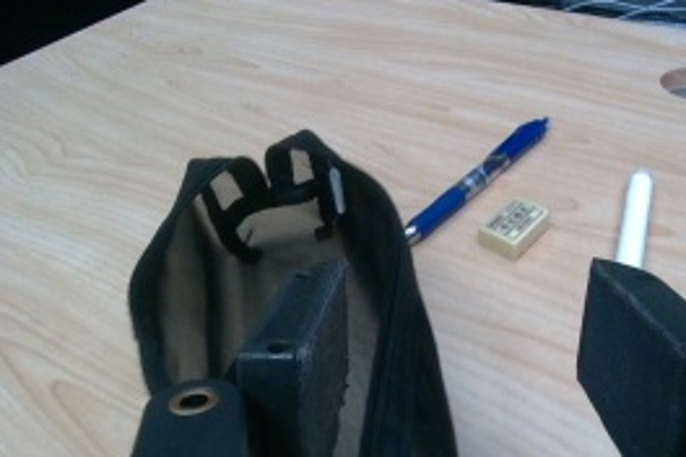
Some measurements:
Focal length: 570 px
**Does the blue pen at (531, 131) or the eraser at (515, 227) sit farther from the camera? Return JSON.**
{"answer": "blue pen"}

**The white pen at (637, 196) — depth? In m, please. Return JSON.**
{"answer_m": 0.297}

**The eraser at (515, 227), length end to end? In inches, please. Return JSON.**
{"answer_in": 1.4}

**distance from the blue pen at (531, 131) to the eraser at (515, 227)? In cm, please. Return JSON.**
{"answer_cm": 9.6}

